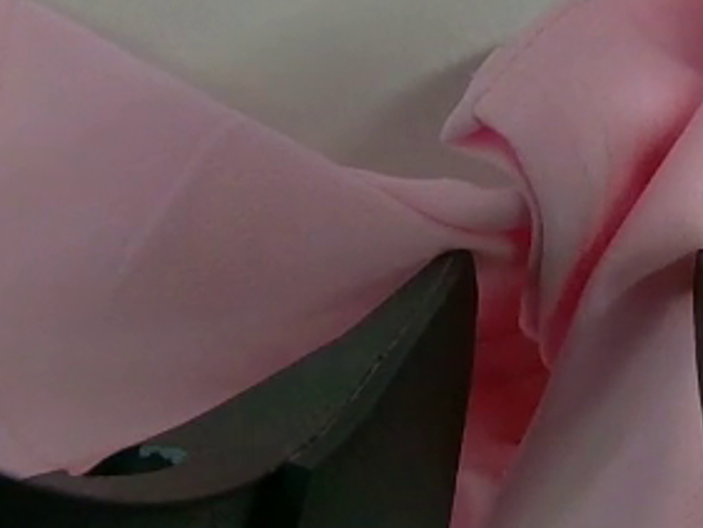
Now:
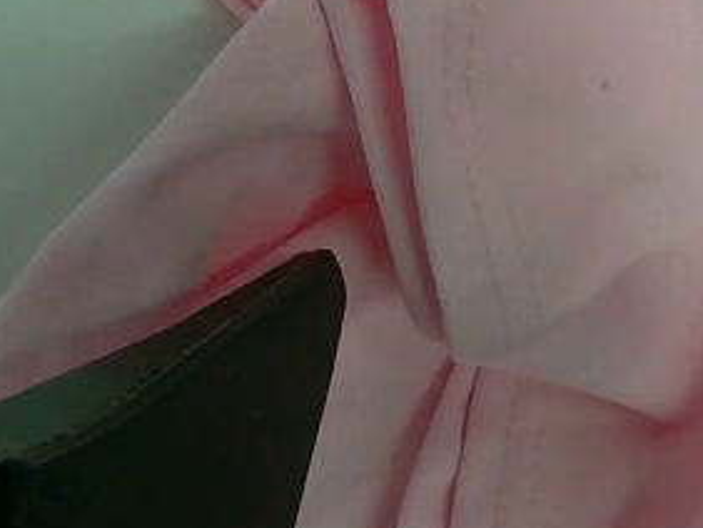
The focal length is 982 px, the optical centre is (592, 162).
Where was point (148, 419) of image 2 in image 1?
on the gripper
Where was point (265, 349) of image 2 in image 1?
on the gripper
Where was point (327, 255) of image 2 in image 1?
on the gripper
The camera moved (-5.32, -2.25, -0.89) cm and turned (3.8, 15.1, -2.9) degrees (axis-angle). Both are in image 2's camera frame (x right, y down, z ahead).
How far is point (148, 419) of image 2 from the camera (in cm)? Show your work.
In image 1: it moves with the camera, so can't triangulate
Depth by eye ≈ 8.8 cm
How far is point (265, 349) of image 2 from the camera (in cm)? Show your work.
In image 1: it moves with the camera, so can't triangulate
Depth by eye ≈ 11.8 cm
